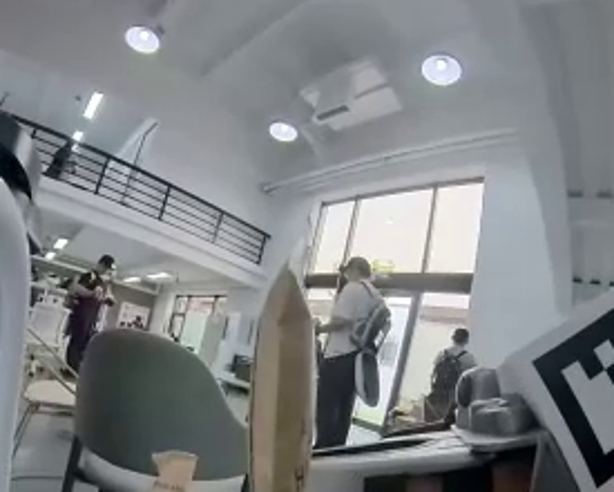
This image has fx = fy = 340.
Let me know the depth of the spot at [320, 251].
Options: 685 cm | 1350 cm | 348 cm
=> 685 cm
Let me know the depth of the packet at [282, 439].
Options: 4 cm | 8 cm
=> 8 cm
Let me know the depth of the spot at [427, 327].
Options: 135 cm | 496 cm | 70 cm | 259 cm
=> 496 cm
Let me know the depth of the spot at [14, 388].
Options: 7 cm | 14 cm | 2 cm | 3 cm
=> 14 cm
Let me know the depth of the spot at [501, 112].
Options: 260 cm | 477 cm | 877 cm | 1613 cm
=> 477 cm
